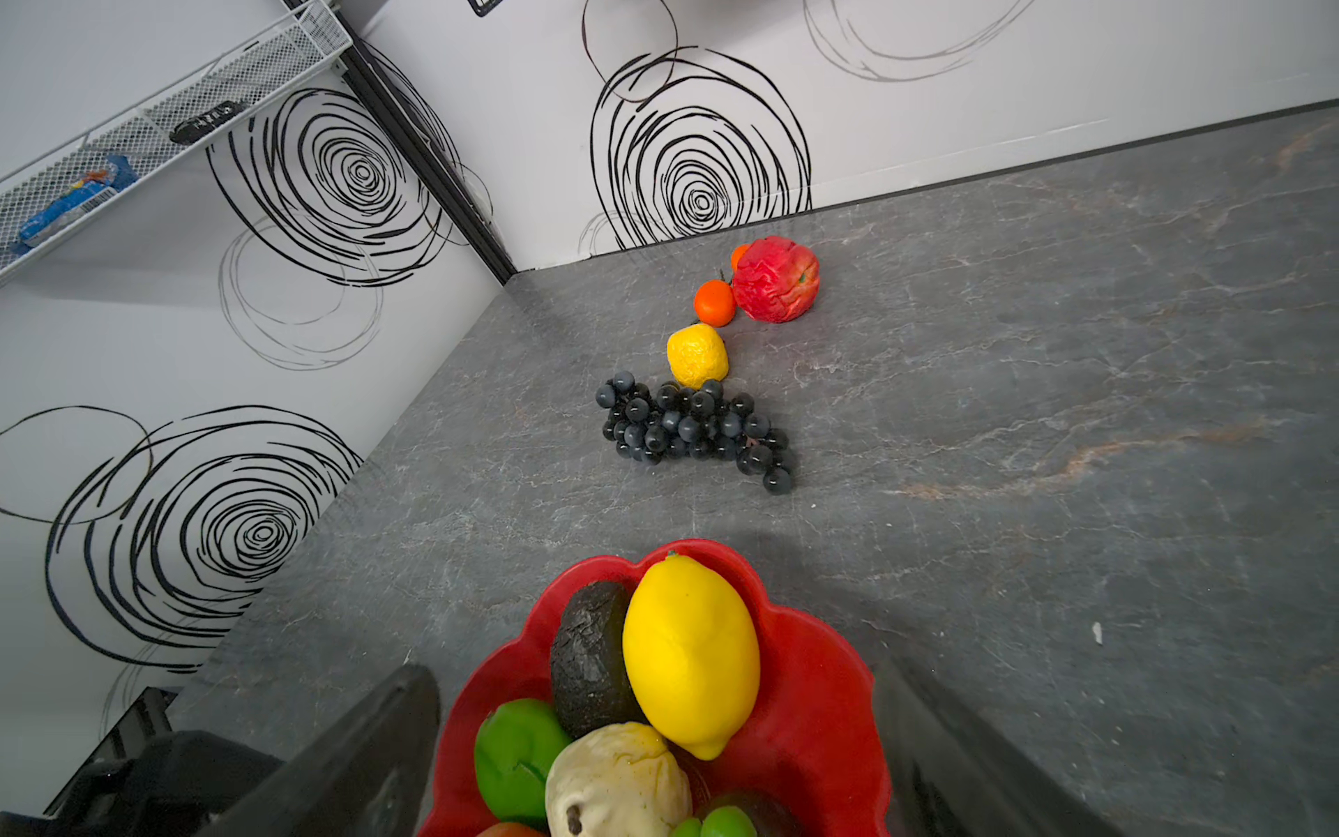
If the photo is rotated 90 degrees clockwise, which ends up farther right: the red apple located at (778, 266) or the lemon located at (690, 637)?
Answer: the red apple
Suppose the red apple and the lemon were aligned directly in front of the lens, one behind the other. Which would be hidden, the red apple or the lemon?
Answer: the red apple
